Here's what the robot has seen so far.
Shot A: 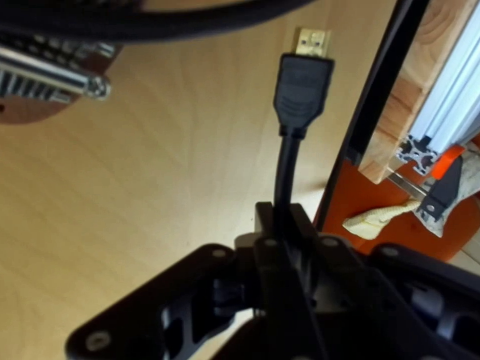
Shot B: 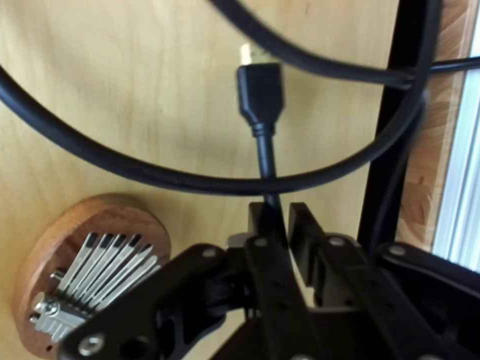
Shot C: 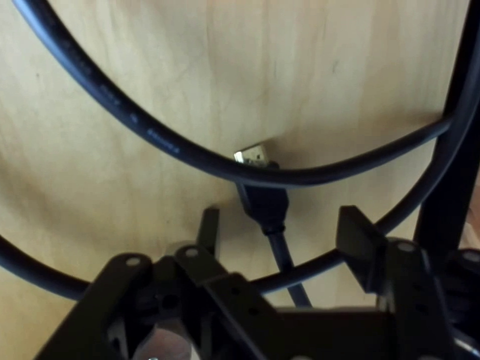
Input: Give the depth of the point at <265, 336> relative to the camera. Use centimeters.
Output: 7.7 cm.
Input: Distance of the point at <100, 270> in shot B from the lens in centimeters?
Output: 13.8 cm.
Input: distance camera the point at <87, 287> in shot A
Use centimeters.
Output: 19.3 cm.
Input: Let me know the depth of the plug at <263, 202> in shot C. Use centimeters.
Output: 15.5 cm.
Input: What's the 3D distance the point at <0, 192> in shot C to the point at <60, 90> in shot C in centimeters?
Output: 4.0 cm.
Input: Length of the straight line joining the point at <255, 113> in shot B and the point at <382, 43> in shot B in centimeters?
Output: 13.8 cm.
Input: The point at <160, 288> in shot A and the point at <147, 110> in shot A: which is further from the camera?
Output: The point at <147, 110> in shot A.
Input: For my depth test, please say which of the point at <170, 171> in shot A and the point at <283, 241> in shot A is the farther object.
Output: The point at <170, 171> in shot A.
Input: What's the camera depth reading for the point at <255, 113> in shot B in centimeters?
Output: 15.3 cm.
